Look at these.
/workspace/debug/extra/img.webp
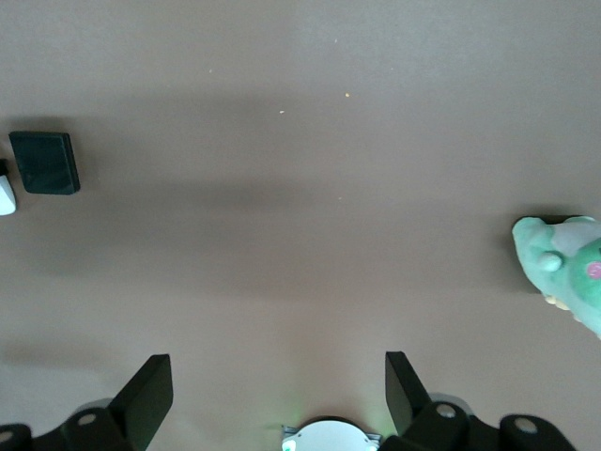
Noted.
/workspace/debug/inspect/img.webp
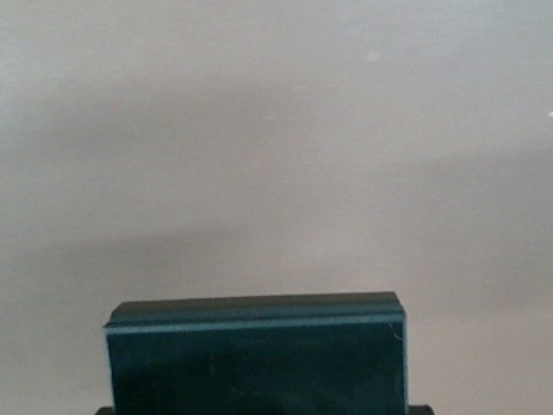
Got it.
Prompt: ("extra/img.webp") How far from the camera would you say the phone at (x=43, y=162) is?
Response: 19.0 in

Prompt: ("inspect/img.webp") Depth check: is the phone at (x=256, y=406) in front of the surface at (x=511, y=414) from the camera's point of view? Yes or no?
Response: yes

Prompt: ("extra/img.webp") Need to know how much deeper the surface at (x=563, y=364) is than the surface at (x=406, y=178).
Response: 4.3 in

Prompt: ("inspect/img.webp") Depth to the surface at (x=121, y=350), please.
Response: 5.3 in

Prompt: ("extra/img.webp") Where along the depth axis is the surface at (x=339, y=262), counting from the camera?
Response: 21.1 in

